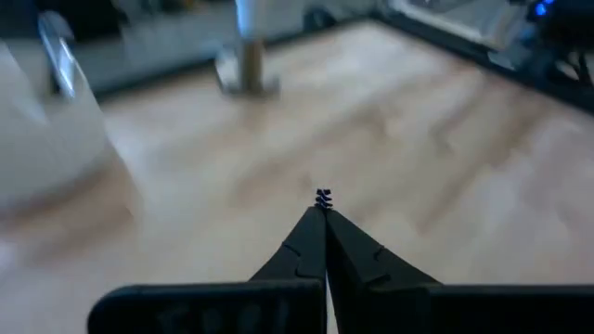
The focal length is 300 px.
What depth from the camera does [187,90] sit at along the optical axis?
396 millimetres

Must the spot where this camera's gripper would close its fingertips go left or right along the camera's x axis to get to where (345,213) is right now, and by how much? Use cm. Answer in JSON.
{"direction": "right", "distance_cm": 3.6}

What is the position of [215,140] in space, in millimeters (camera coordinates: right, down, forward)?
(-95, -33, 342)

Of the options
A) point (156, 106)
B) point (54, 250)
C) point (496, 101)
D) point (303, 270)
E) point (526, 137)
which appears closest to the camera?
point (303, 270)

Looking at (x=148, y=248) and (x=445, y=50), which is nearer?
(x=148, y=248)

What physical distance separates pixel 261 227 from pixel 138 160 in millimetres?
148

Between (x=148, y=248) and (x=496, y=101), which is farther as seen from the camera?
(x=496, y=101)

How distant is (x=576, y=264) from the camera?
293 millimetres

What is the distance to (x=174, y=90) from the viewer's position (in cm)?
39.2

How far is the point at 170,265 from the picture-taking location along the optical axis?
0.800 feet

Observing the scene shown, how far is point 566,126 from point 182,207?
0.556 metres

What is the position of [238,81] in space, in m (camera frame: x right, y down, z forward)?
(-0.087, -0.125, 0.425)

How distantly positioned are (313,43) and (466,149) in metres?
0.310

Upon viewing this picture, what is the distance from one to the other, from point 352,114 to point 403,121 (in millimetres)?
72

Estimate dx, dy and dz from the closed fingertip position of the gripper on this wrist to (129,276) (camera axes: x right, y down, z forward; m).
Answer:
(-0.143, 0.064, 0.124)

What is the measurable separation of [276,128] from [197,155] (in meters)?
0.100

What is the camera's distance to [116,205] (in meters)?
0.271

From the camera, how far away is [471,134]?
41.4 cm

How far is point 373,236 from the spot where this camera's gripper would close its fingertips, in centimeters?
19.1

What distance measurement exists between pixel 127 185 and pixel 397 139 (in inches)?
12.25

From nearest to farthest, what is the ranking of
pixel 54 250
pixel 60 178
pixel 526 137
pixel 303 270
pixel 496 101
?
pixel 303 270
pixel 54 250
pixel 60 178
pixel 526 137
pixel 496 101

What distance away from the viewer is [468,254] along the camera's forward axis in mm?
285

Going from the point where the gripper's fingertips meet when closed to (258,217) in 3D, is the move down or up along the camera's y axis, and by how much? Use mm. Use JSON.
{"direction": "down", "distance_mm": 26}

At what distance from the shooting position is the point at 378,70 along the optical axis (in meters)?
0.496

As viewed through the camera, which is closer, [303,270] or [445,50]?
[303,270]

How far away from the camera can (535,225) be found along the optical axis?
1.049 feet

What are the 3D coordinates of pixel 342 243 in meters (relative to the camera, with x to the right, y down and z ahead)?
(0.011, 0.019, 0.078)
